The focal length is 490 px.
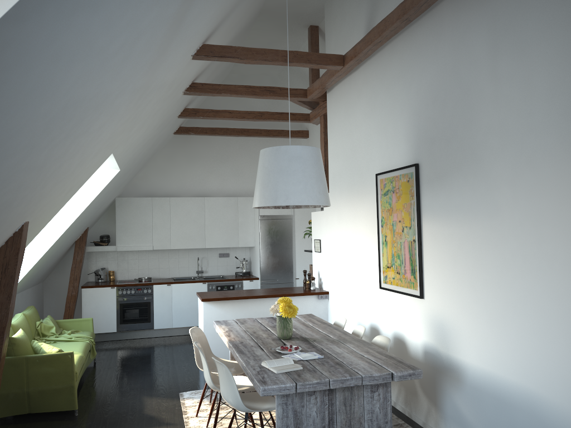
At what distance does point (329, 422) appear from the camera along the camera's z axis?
3.38m

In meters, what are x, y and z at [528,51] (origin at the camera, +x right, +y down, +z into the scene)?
(1.51, -1.01, 3.08)

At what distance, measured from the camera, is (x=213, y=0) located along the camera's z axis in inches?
158

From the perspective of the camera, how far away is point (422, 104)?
14.0 feet

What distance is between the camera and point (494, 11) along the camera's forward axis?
3.38 m

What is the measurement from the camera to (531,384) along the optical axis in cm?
309

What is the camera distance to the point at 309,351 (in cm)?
391

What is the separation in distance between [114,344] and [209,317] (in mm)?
2520

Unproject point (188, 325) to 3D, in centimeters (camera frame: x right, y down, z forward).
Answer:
(-164, 189, 836)

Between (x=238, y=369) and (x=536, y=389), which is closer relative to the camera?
(x=536, y=389)

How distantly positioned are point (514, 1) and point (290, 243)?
242 inches

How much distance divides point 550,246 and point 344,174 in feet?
10.7

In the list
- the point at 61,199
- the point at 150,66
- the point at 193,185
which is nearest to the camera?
the point at 150,66

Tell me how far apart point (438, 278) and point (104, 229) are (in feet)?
21.2

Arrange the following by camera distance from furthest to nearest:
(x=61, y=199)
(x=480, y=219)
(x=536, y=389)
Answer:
(x=61, y=199)
(x=480, y=219)
(x=536, y=389)

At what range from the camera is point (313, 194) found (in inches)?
162

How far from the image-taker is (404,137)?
15.0ft

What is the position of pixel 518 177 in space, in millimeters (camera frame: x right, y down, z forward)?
(1496, -235, 3179)

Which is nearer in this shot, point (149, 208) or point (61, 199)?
point (61, 199)

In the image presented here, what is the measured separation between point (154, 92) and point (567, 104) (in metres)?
3.46

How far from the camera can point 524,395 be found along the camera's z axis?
3.15 meters

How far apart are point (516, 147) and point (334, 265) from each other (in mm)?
3455

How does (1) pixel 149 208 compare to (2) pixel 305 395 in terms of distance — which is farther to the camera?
(1) pixel 149 208
